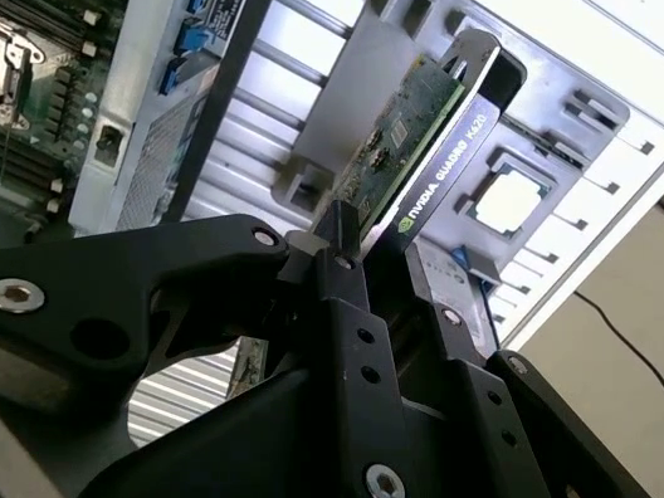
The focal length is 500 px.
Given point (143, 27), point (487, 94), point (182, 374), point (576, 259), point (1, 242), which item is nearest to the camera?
point (487, 94)

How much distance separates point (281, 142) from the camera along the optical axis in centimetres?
40.9

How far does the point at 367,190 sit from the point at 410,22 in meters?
0.236

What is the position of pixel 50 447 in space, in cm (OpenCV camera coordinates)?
(-3.5, 2.5, 6.2)

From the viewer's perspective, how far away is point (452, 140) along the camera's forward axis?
0.414ft

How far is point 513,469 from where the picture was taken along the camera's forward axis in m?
0.073

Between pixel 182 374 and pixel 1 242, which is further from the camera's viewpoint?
pixel 182 374

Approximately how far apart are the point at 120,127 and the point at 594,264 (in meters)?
0.408

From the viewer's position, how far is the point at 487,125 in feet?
0.415

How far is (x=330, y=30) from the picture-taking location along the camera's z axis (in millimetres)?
364

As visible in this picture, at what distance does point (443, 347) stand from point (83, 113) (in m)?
0.372

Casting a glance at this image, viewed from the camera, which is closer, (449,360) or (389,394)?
(389,394)

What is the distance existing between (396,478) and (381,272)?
7.9 centimetres

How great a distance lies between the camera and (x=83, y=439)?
6.4cm

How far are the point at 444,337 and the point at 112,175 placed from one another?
0.198m

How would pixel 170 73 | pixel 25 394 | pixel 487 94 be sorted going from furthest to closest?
1. pixel 170 73
2. pixel 487 94
3. pixel 25 394

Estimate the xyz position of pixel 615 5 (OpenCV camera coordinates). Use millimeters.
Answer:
(201, -172, 345)

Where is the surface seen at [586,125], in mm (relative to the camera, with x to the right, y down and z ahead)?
(196, -95, 376)

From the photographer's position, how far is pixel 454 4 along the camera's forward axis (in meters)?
0.347

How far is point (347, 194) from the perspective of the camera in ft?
0.520

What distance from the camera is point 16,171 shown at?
41.1 cm

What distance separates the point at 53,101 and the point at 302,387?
38.1cm

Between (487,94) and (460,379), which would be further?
(487,94)
